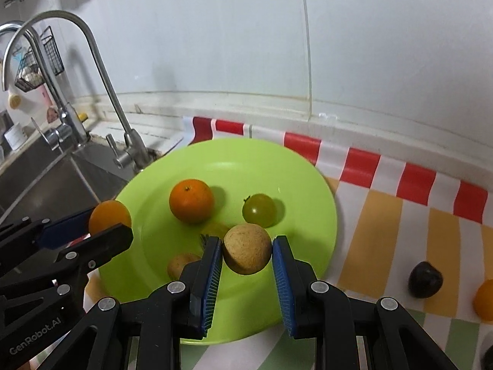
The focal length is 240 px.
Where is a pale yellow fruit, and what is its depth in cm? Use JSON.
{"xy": [246, 253], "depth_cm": 11.1}
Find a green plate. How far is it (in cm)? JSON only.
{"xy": [238, 167], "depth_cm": 25.1}
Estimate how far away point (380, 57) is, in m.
0.166
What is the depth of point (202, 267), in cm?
9.2
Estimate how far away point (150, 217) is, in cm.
22.2
